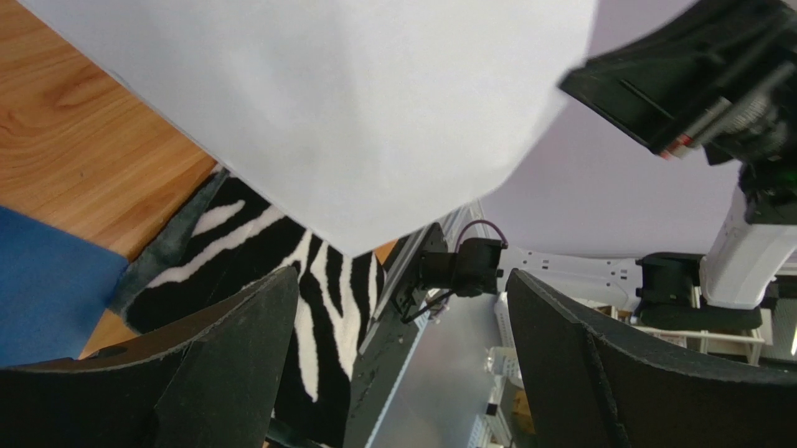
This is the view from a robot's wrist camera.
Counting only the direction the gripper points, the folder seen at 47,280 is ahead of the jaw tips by 6.2 centimeters.
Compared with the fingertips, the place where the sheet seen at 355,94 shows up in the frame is higher.
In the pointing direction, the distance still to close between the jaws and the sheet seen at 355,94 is 11.5 centimeters.
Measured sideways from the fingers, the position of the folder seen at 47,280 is 24.1 centimeters left.
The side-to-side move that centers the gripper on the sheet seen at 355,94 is 2.7 centimeters left.
